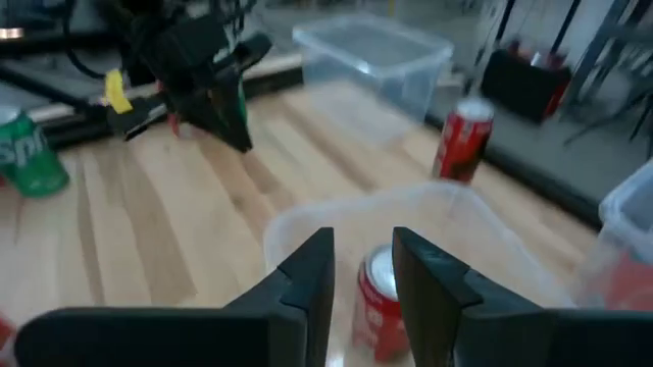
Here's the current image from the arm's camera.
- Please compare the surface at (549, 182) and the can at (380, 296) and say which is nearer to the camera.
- I'd say the can at (380, 296).
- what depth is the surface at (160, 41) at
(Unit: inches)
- 11.5 inches, roughly.
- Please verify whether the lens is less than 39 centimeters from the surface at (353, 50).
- No
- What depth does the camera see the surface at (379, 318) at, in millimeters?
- About 255 millimeters from the camera.
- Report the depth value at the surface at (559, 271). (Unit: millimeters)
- It's roughly 404 millimeters from the lens.
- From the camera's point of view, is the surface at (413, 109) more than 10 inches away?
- Yes
